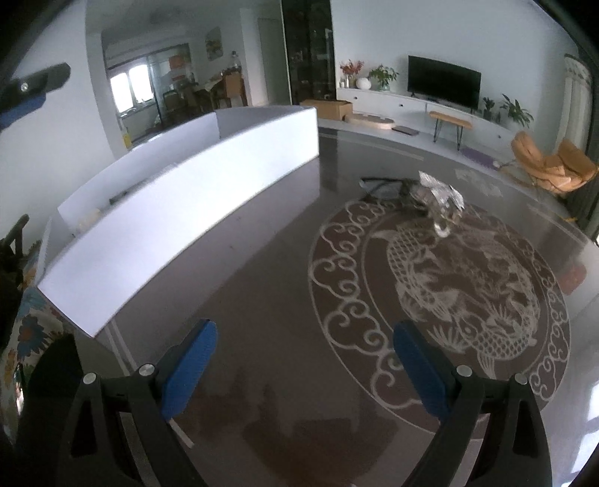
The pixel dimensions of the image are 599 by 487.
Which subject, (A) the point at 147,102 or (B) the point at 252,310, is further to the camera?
(A) the point at 147,102

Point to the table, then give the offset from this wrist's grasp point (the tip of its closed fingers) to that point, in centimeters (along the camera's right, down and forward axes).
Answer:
[262, 300], offset (-4.0, 0.4, 8.6)

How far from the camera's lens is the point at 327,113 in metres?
2.47

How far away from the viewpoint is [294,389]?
156mm

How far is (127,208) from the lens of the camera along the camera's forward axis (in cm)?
18.6

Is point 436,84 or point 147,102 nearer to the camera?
point 436,84

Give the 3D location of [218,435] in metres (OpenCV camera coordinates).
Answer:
(-0.066, 0.137, 0.129)

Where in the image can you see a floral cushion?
(34, 322)

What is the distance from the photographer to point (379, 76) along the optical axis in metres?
2.14

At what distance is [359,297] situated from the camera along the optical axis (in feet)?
0.69

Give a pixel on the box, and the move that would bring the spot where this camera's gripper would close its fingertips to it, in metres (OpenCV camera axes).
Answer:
(180, 210), offset (-0.146, -0.091, 0.111)

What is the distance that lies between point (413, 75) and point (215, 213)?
2.96m

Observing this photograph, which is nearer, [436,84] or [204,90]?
[436,84]

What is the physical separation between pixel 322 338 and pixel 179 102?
196.15 inches

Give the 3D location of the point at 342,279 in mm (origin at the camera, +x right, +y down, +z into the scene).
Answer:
(38, 22, 225)

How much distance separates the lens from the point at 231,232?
287 millimetres

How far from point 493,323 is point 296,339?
198 mm

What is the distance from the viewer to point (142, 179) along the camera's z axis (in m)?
0.44

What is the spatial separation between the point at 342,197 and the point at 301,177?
9.1 centimetres

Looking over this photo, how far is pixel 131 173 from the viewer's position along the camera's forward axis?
409mm
